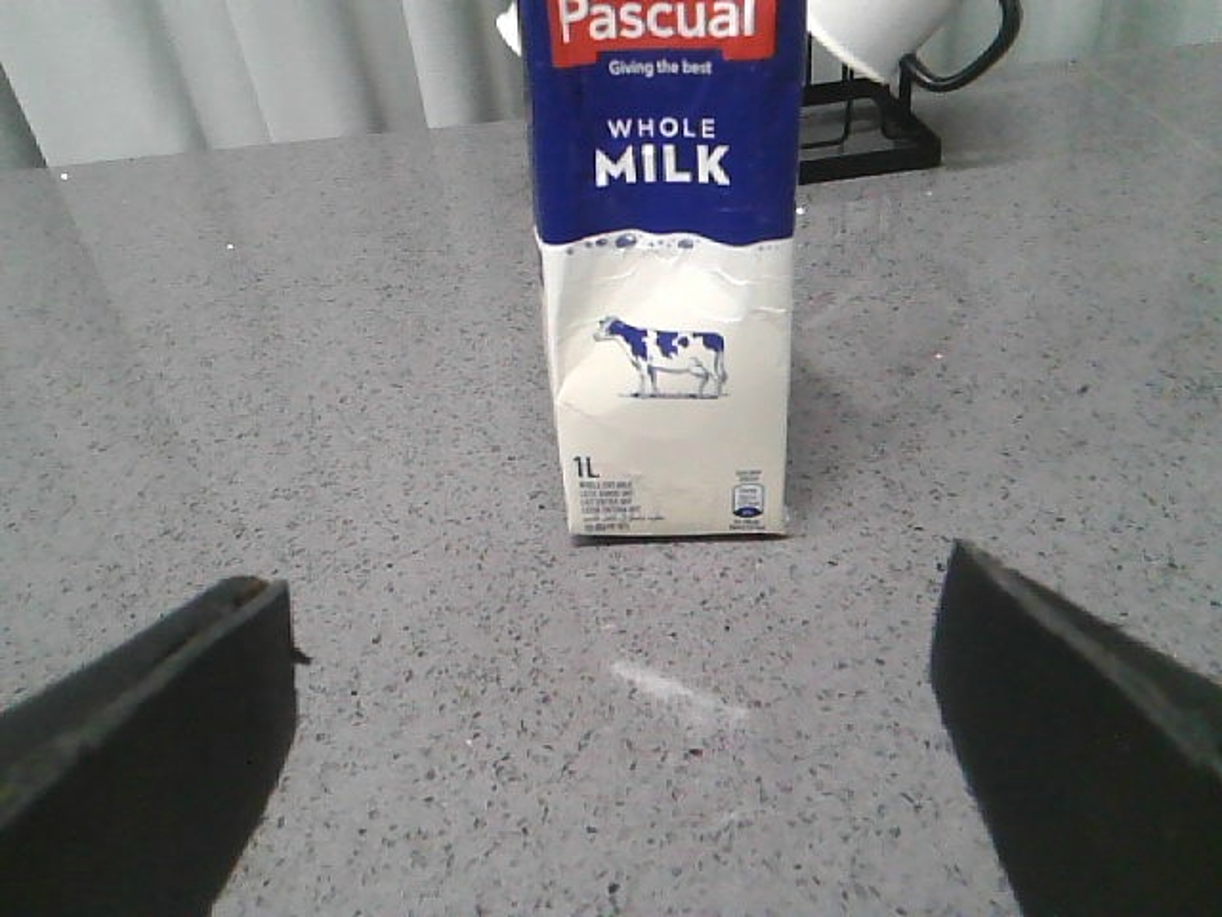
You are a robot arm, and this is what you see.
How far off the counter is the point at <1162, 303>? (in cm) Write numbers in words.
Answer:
Zero centimetres
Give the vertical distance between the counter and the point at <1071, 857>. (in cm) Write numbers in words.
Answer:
Fifteen centimetres
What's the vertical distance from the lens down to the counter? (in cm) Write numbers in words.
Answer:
Twenty-three centimetres
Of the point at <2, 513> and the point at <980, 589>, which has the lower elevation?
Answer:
The point at <2, 513>
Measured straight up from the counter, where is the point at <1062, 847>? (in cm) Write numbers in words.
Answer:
Fifteen centimetres
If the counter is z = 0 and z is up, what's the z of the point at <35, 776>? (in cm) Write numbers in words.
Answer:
Eighteen centimetres
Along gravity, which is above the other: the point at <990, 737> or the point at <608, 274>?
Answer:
The point at <990, 737>
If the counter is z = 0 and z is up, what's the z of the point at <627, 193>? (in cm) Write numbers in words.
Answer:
Thirteen centimetres
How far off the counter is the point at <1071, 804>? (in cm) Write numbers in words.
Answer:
Fifteen centimetres
